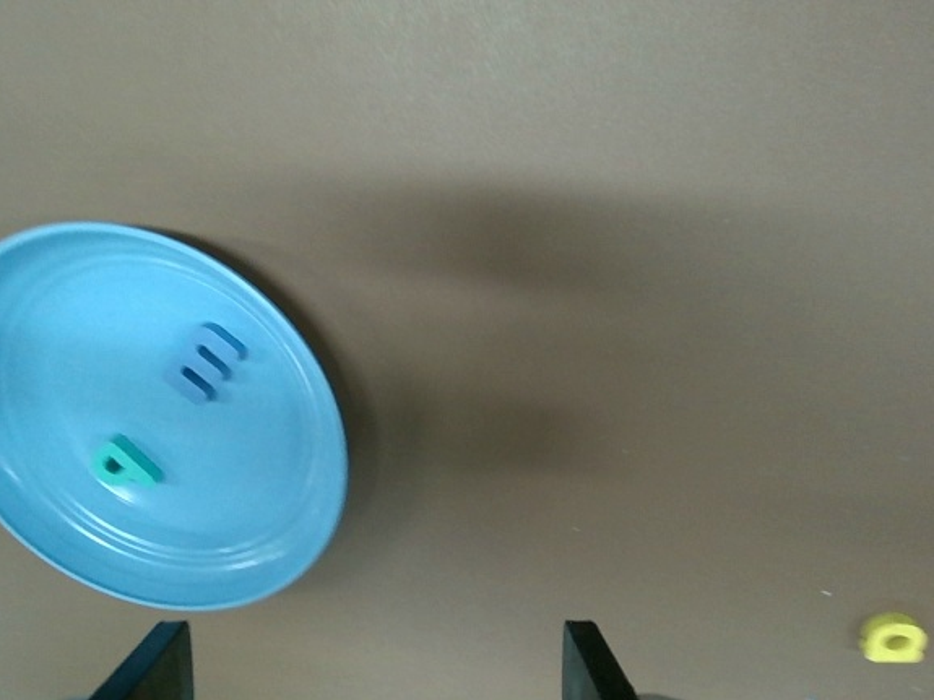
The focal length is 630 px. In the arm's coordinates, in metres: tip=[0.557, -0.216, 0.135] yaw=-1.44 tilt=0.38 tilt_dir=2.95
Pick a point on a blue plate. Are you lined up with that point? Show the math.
Blue plate: pixel (142, 418)
Going straight down, the gripper lands at: (434, 399)
Gap right in the image: about -0.144 m
Gap up in the image: about -0.013 m
Image right, in the arm's axes = (cos(yaw), sin(yaw)) = (cos(-1.44), sin(-1.44)) = (0.130, -0.991)
Image up, in the arm's axes = (-sin(yaw), cos(yaw)) = (0.991, 0.130)
Move = gap right * image right + gap up * image up = -0.144 * (0.130, -0.991) + (-0.013) * (0.991, 0.130) = (-0.032, 0.141) m
Goal = tip + move = (0.557, -0.216) + (-0.032, 0.141) = (0.525, -0.075) m
Length of the move = sqrt((-0.032)^2 + 0.141^2) = 0.145 m
Lined up (within 0.02 m)? 0.145 >= 0.02, so no
